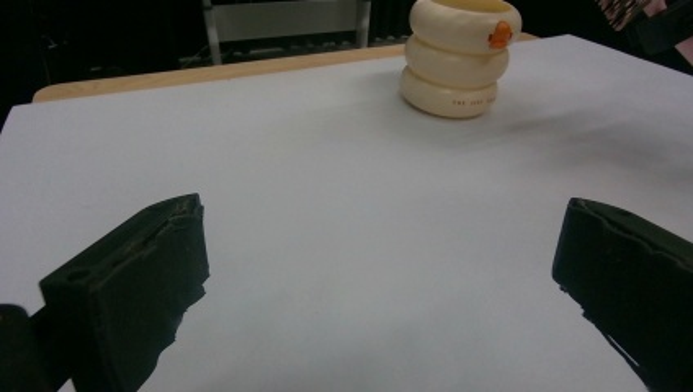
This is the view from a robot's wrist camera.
Calculate the distance from the surface at (585, 129) to the surface at (8, 229). Use a full sentence.
Answer:
Measured point to point, the surface at (585, 129) and the surface at (8, 229) are 48.4 cm apart.
how about the surface at (585, 129), is it farther than 81 cm from the camera
Answer:
no
In this image, which is closer: the surface at (123, 183) or the surface at (623, 227)? Use a full sentence.
Answer:
Between the surface at (123, 183) and the surface at (623, 227), the one closer to the camera is the surface at (623, 227).
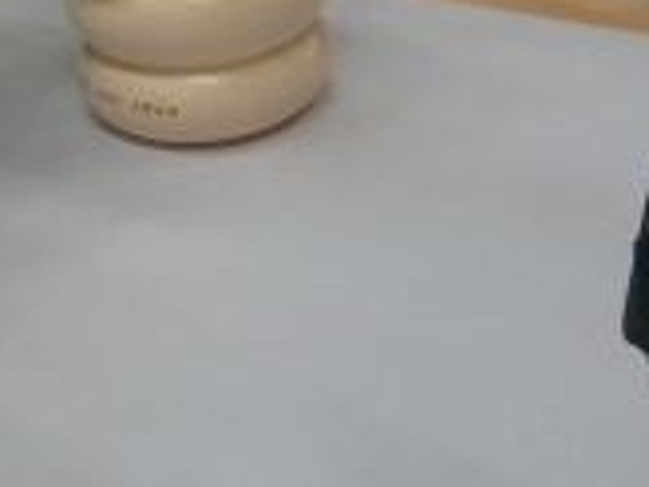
Calculate the distance from the surface at (405, 81) to the surface at (366, 207). Use a full sentence.
Answer:
Measured point to point, the surface at (405, 81) and the surface at (366, 207) are 9.3 cm apart.
how about the surface at (120, 243), is it farther than 60 cm from the camera
Answer:
no
In this image, which is closer: the surface at (405, 81) or the surface at (366, 207)? Use a full sentence.
Answer:
Between the surface at (405, 81) and the surface at (366, 207), the one closer to the camera is the surface at (366, 207).
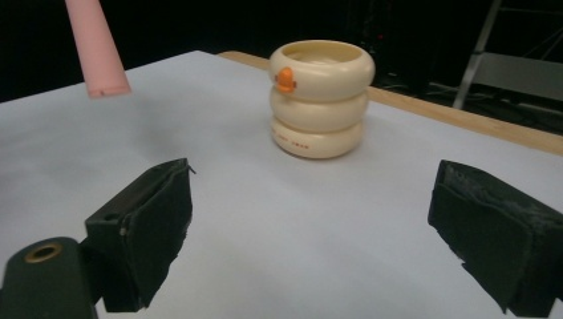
Calculate the distance from the surface at (280, 65) to the surface at (515, 150). Use a full sentence.
Answer:
Measured point to point, the surface at (280, 65) and the surface at (515, 150) are 27.3 cm apart.
how about the surface at (332, 148), is it farther than 70 cm from the camera
Answer:
no
In this image, which is closer: the surface at (466, 223) or the surface at (515, 150)? Use a full sentence.
Answer:
Between the surface at (466, 223) and the surface at (515, 150), the one closer to the camera is the surface at (466, 223).
